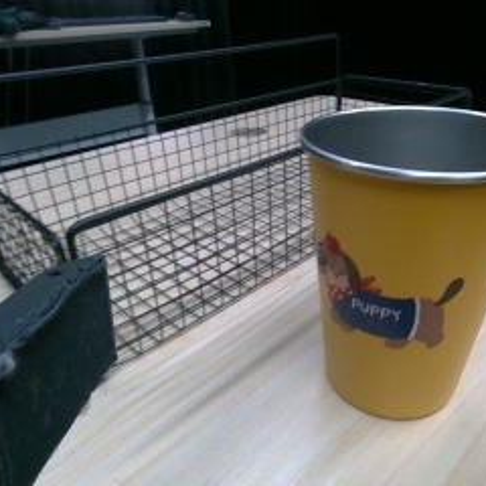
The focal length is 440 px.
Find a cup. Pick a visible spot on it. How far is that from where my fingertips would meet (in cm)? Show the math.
Where the fingertips would meet: at (317, 272), depth: about 11.4 cm
Cup: at (424, 258), depth: about 13.4 cm
Ahead = object depth - fingertip depth = 13.4 - 11.4 = 2.0 cm
Right of the fingertips: about 3.5 cm
Down from the fingertips: about -0.3 cm
Distance = sqrt(ahead^2 + right^2 + down^2) = sqrt(2.0^2 + 3.5^2 + (-0.3)^2) = 4.0 cm
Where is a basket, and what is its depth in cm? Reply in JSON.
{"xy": [175, 193], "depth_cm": 20.2}
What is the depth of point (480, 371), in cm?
20.5
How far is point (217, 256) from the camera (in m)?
0.30
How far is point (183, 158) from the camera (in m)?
0.49
